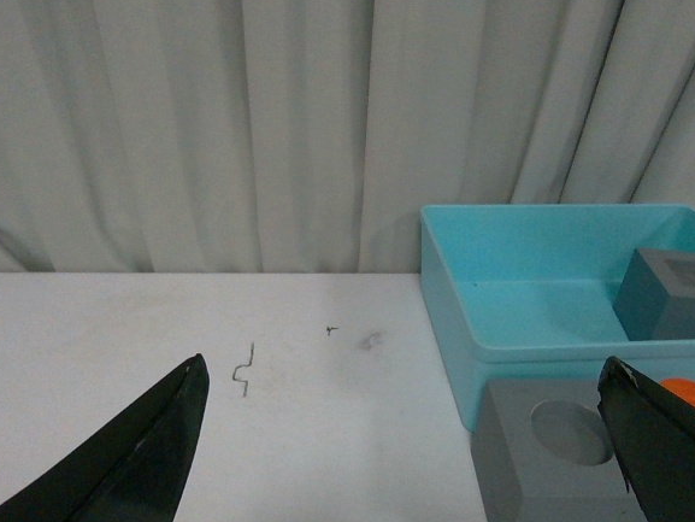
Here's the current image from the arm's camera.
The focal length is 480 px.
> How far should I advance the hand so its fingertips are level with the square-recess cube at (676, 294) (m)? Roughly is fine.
~0.27m.
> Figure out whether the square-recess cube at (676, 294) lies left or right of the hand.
Right.
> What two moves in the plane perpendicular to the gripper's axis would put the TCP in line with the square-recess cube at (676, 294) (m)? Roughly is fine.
0.28m right and 0.17m down.
